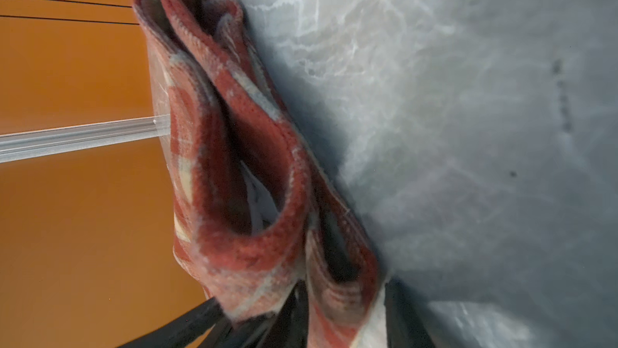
Query: Is the gripper pointing at the cloth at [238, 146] tightly enough, meaning within 4.2 centimetres?
Result: No.
Query: how far forward must the claw go to be level with the cloth
Result: Around 3.8 centimetres.
